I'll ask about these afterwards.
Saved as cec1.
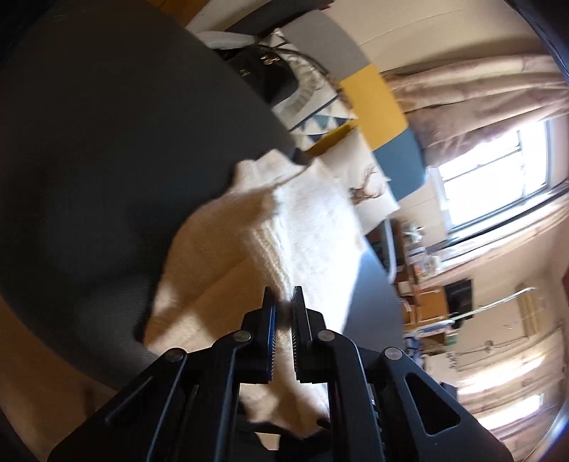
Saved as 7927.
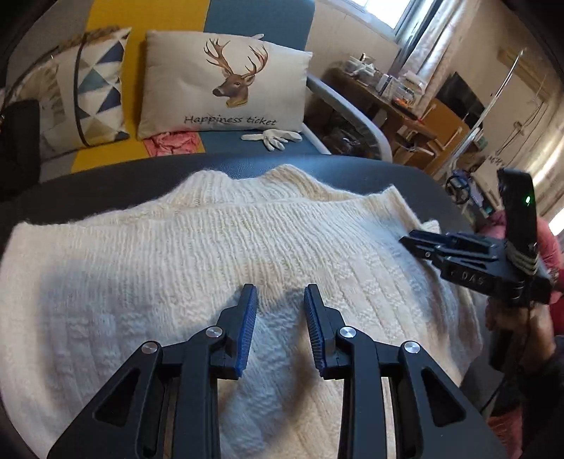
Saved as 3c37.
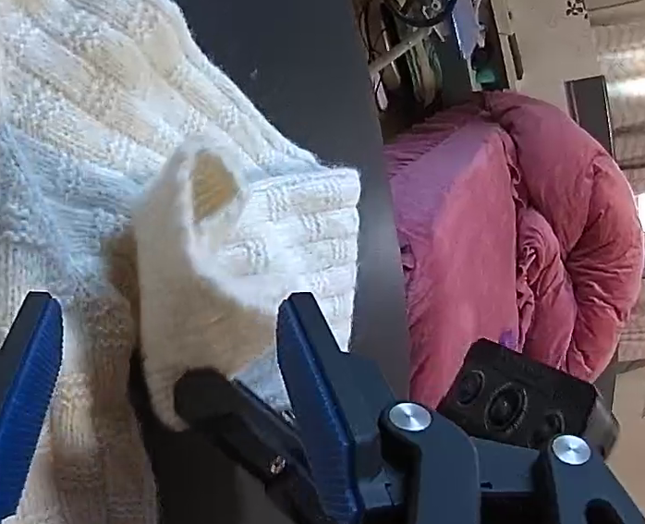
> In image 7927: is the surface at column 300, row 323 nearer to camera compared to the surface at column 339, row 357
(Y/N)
N
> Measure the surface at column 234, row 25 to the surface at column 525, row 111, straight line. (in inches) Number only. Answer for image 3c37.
63.7
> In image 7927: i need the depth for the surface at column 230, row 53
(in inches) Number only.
15.9
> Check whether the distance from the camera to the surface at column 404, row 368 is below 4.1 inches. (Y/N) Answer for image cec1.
Y
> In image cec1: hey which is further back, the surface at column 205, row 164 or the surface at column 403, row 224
surface at column 403, row 224
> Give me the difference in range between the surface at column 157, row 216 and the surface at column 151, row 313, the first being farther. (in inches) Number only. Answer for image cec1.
1.5
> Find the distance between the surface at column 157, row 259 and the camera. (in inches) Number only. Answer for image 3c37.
7.0
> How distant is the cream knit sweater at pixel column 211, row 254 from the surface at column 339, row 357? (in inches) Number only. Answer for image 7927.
3.5
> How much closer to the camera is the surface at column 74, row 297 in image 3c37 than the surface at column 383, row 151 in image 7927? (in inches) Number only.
12.5
